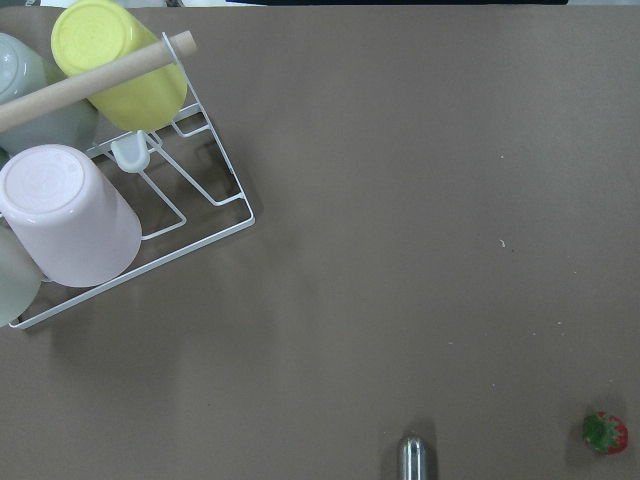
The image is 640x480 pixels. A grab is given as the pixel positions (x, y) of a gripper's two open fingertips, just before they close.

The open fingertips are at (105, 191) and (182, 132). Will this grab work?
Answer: Yes

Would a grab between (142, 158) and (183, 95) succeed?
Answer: No

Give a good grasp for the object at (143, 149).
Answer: [[127, 199], [171, 133]]

